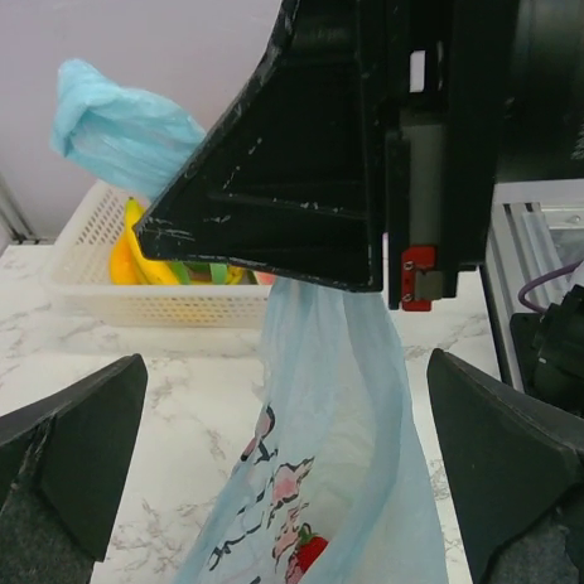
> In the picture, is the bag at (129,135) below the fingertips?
No.
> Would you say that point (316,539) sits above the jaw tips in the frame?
No.
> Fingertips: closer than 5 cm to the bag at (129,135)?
No.
